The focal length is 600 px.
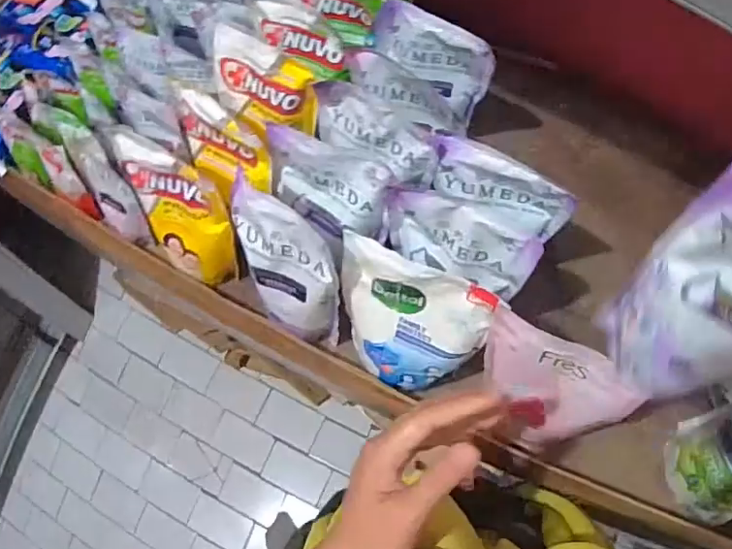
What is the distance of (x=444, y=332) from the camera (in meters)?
0.491

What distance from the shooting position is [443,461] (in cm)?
31.8

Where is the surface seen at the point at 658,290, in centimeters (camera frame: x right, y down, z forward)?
(16.1, 0.8, 30.1)

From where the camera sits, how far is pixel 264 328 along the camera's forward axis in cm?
62.9

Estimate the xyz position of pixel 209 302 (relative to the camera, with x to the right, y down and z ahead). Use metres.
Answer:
(-0.175, 0.028, 0.645)

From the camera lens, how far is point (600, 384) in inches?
17.20

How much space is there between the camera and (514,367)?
0.465 meters

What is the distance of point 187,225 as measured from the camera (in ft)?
1.834

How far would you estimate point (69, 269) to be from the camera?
1.467m

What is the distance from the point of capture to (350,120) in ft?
1.795

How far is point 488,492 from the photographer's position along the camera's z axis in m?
0.561
